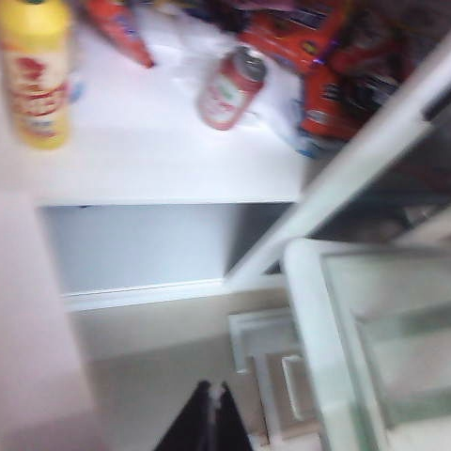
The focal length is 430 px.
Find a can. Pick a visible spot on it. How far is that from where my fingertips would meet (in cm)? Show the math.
Where the fingertips would meet: at (210, 397), depth ≈ 9.5 cm
Can: at (235, 85), depth ≈ 55.6 cm
Ahead = object depth - fingertip depth = 55.6 - 9.5 = 46.1 cm
Right of the fingertips ≈ -1.3 cm
Down from the fingertips ≈ -22.2 cm
Straight-line distance = √(ahead² + right² + down²) = √(46.1² + (-1.3)² + (-22.2)²) = 51.2 cm
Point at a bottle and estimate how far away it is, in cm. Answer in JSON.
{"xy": [32, 27], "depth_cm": 37.2}
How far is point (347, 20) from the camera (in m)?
0.641
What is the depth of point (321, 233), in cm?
77.6
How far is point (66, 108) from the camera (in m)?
0.491
